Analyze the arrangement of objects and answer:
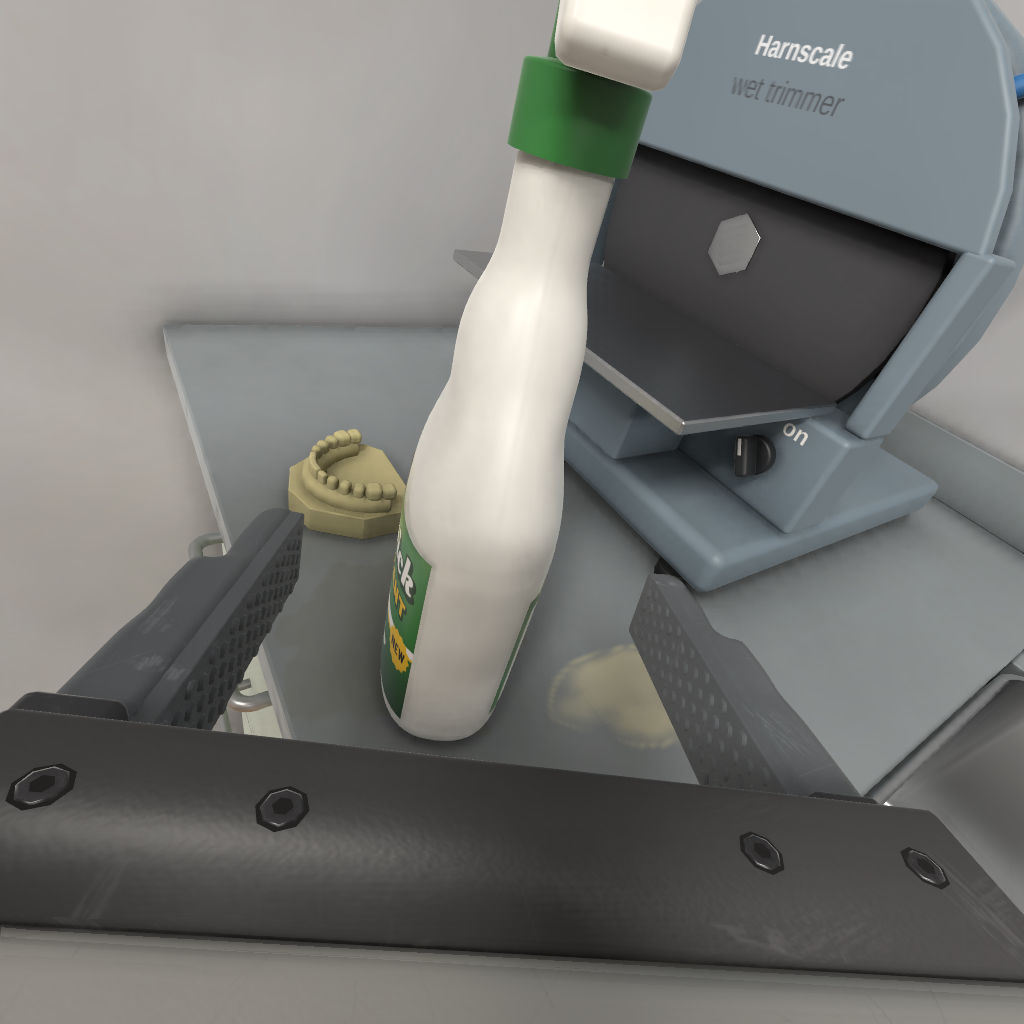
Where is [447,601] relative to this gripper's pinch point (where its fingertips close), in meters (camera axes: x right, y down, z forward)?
(-0.011, 0.011, 0.024)

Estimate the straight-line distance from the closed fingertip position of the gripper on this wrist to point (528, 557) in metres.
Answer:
0.024

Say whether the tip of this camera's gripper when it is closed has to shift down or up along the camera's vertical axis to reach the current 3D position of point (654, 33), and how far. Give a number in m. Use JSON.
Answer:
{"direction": "up", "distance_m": 0.105}

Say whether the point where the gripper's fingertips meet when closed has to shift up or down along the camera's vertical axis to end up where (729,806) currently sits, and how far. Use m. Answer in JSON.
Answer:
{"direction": "down", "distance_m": 0.017}

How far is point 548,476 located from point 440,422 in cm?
4.0

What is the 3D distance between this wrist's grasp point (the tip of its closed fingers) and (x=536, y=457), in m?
0.039

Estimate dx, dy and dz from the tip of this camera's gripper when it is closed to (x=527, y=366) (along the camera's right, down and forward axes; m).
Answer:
(0.014, -0.059, 0.004)

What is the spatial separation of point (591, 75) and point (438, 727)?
0.212 m

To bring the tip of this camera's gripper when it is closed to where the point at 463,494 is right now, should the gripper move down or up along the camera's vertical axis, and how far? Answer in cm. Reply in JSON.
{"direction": "up", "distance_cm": 2.3}

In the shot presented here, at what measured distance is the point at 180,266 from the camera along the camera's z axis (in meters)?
0.437

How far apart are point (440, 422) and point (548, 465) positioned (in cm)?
3.8

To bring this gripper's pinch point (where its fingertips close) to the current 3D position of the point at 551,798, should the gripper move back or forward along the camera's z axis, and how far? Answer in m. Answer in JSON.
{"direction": "back", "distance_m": 0.091}

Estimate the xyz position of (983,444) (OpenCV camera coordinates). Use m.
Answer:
(0.440, -0.063, 0.513)

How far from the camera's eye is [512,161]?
52.1 cm

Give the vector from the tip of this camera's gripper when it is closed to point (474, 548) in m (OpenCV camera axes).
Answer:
(-0.002, -0.006, 0.014)

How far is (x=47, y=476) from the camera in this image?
0.484 m

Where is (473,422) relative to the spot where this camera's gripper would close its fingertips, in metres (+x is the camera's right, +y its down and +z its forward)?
(-0.002, -0.043, 0.009)

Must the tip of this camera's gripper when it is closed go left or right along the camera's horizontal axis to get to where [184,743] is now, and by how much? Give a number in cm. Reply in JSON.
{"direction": "left", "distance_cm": 2.4}

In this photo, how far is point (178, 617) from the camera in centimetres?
9.2

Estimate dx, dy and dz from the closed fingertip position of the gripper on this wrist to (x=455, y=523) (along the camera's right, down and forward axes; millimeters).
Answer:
(-7, -14, 13)
